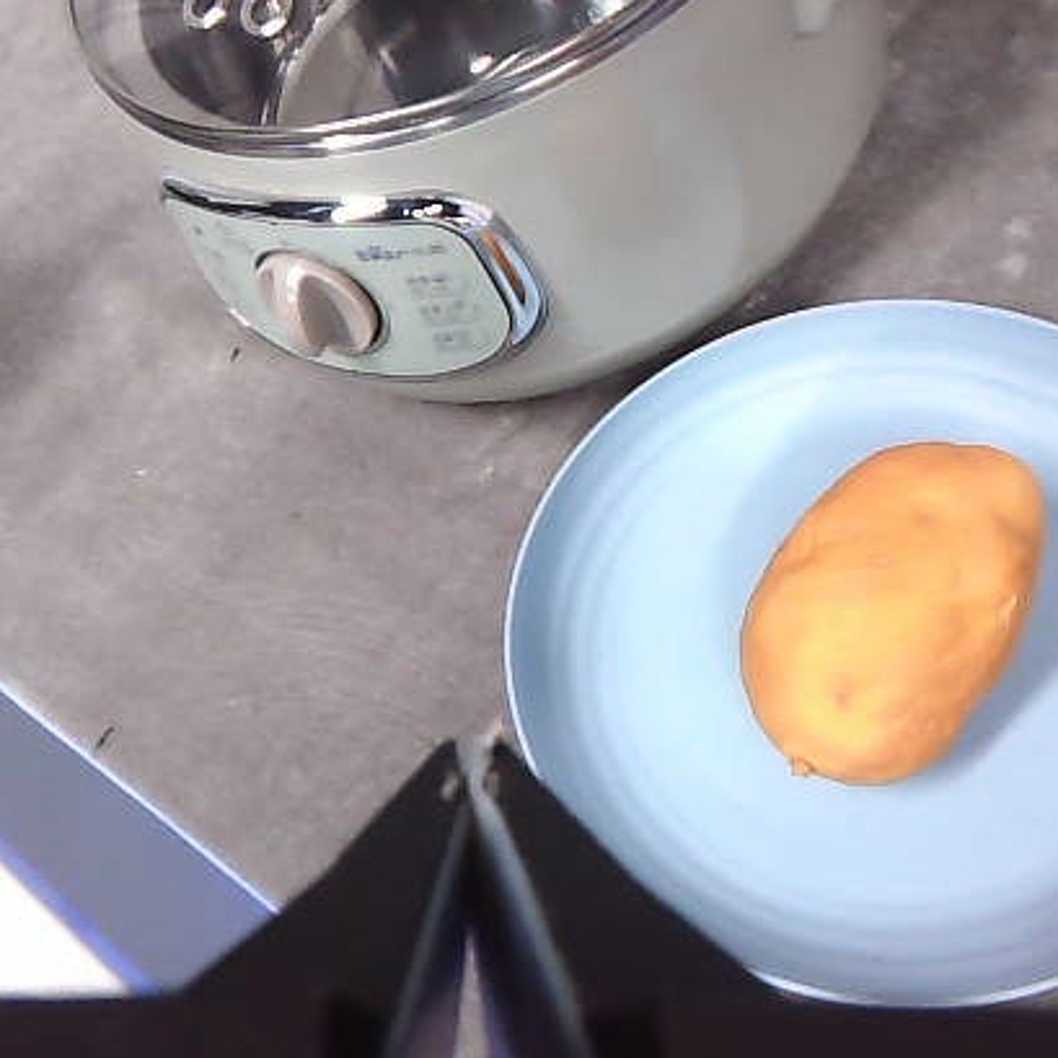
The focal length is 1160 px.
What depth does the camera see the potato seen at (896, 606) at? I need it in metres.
0.272
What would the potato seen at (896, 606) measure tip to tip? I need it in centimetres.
9.4
